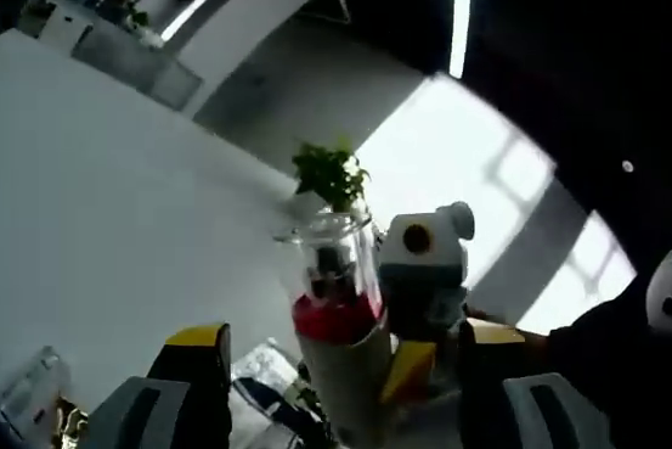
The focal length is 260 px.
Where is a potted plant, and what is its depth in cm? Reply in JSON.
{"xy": [329, 172], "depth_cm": 100.6}
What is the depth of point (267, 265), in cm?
50.9
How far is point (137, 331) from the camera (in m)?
0.173
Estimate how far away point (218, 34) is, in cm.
184.1
